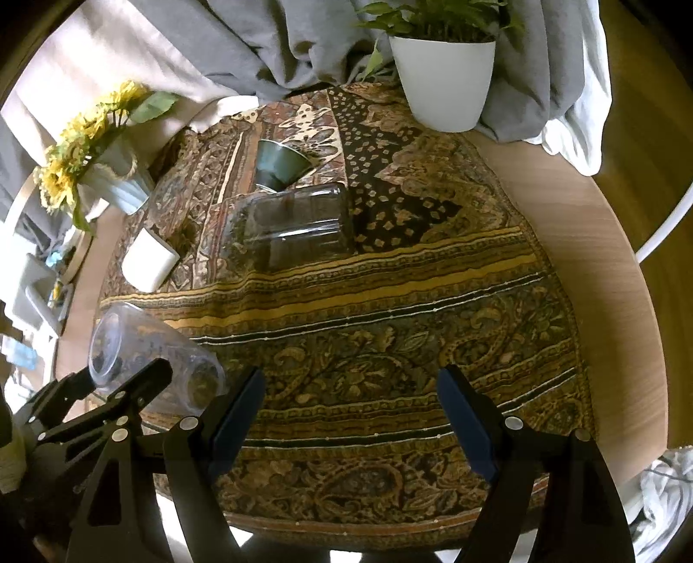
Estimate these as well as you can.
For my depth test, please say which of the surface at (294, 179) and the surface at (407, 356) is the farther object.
The surface at (294, 179)
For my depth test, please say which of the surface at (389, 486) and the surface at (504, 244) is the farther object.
The surface at (504, 244)
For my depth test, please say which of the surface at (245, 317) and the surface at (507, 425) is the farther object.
The surface at (245, 317)
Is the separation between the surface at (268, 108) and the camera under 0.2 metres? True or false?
False
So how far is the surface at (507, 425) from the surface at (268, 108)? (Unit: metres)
0.554 metres
